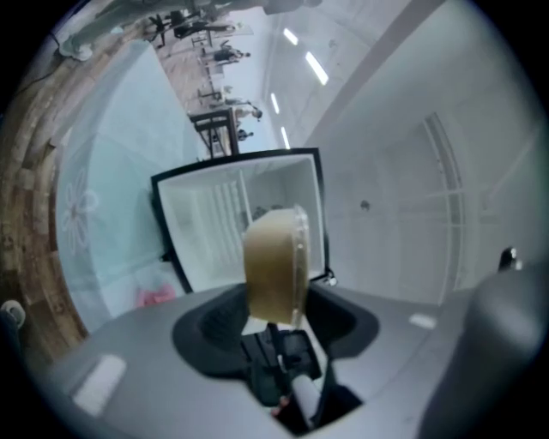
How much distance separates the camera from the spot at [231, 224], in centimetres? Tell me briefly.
Somewhere near 51.8 centimetres.
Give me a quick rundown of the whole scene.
A gripper is holding an item in front of an open box-like compartment with a dark rim. A pale blue surface with a flower design is on the left, next to a wood-look floor. People and furniture are visible in the background under bright ceiling lights.
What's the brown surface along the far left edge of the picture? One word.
Floor
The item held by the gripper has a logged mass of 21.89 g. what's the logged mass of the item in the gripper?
Its logged mass is 21.89 g.
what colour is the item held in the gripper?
The held item is tan.
